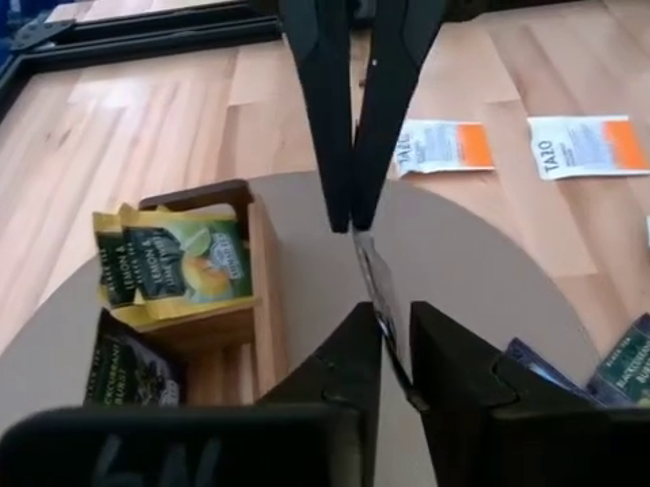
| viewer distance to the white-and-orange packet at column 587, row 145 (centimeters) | 34 |
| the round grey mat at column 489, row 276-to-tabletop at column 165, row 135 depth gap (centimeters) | 15 |
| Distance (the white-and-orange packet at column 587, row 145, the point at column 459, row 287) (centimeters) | 17 |
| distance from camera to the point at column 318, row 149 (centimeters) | 10 |
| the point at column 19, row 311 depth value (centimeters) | 33 |
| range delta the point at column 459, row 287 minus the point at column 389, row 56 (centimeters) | 19 |
